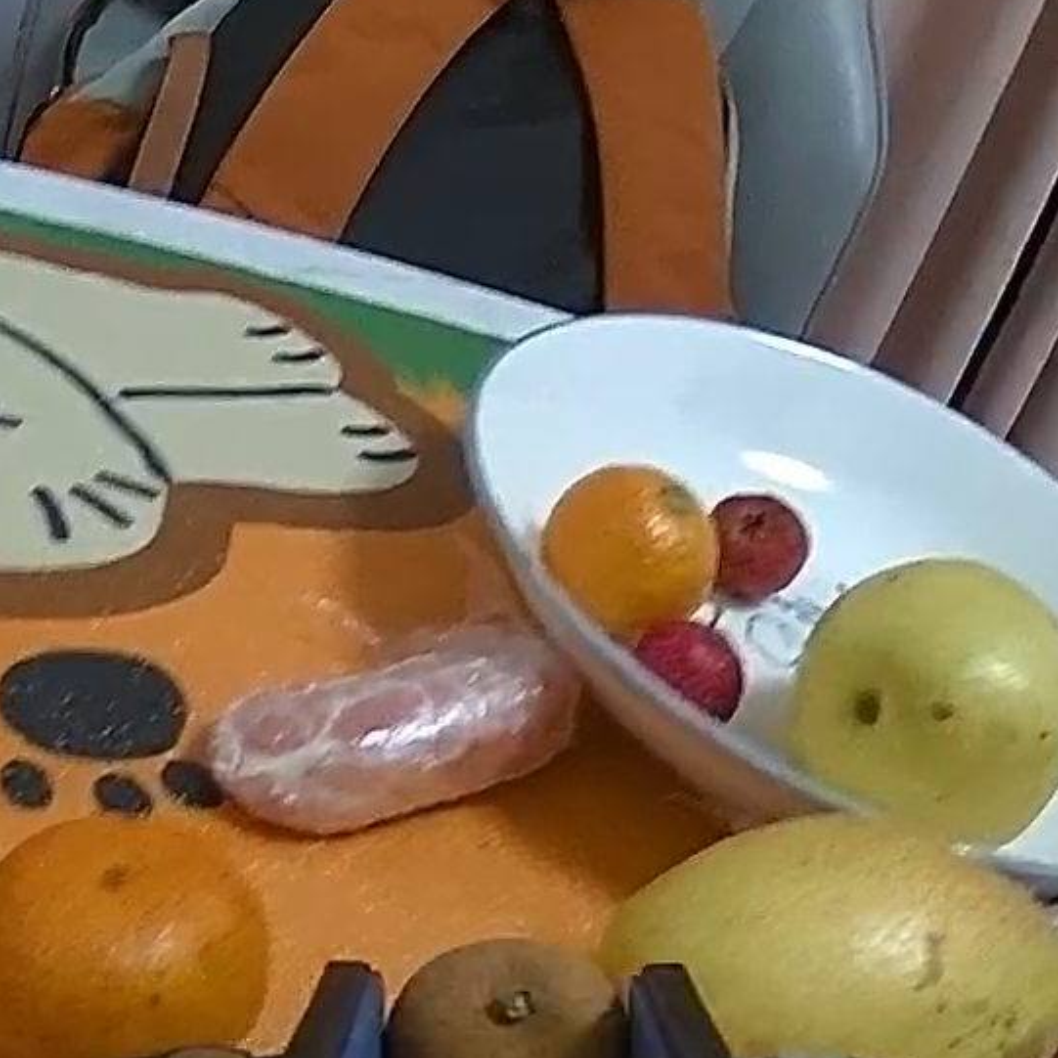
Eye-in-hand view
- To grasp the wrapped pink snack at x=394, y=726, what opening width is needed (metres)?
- 0.028 m
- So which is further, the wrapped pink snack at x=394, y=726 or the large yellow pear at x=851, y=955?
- the wrapped pink snack
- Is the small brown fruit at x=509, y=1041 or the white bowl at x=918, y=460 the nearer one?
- the small brown fruit
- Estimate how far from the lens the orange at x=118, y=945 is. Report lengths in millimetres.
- 190 mm
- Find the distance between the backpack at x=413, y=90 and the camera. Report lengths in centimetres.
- 66.5 cm
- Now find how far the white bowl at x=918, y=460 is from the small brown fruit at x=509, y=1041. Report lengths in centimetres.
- 31.5 cm
